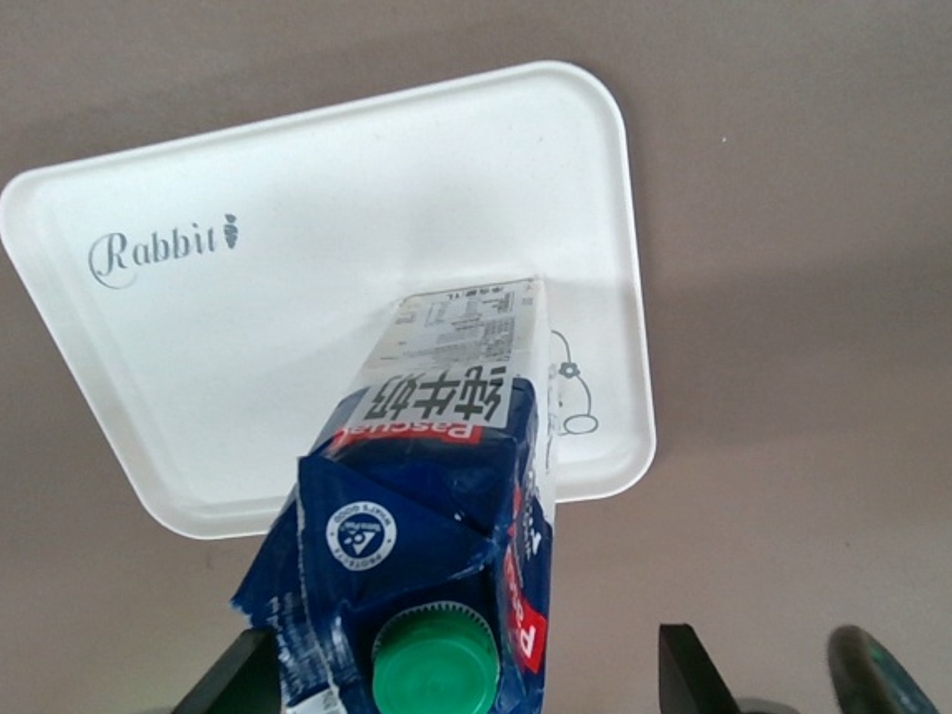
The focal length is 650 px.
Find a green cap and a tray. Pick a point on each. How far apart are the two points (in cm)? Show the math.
Green cap: pixel (430, 673), depth ≈ 15.3 cm
Tray: pixel (308, 252), depth ≈ 31.8 cm
Offset in the image plane ≈ 16.1 cm
Depth offset = 31.8 - 15.3 = 16.5 cm
Total distance = √(offset in the image plane² + depth offset²) = √(16.1² + 16.5²) = 23.1 cm
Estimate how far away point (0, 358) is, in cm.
36.3
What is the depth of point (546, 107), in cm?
27.9
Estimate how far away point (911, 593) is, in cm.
39.2
